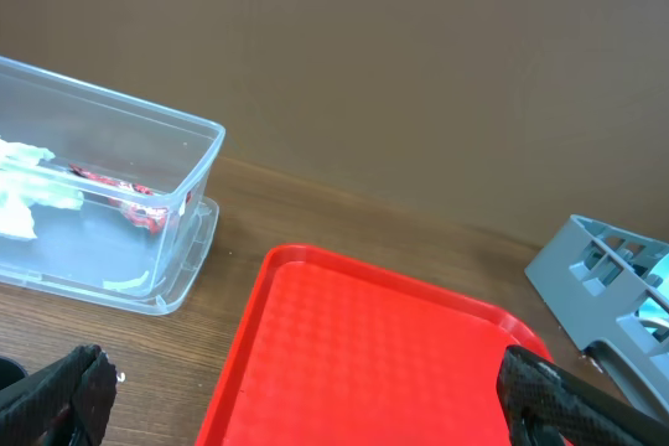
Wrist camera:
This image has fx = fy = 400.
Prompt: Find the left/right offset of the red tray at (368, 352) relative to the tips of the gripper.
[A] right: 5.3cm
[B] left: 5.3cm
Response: A

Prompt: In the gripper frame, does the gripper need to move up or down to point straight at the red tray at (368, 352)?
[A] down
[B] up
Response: A

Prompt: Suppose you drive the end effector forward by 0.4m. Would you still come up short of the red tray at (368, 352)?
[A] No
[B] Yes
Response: A

